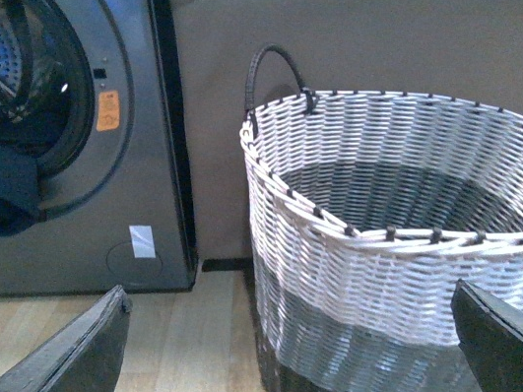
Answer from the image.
### How much left-right adjustment before the fingers are lined up with the basket @ (x=396, y=290), in centimeters?
right: 11.8

